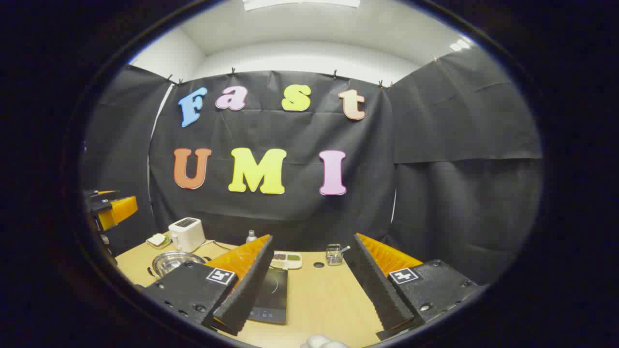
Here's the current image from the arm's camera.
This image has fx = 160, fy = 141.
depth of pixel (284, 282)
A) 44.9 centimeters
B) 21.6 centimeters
A)
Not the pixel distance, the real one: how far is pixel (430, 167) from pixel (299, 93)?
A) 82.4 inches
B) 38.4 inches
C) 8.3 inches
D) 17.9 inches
B)
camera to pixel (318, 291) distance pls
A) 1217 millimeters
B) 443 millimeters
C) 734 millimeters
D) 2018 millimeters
B)
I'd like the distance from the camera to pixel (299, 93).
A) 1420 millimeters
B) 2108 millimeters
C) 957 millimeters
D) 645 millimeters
C)
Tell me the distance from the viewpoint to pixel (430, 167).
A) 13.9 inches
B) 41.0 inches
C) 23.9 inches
C)
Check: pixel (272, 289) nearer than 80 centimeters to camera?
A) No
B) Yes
B)
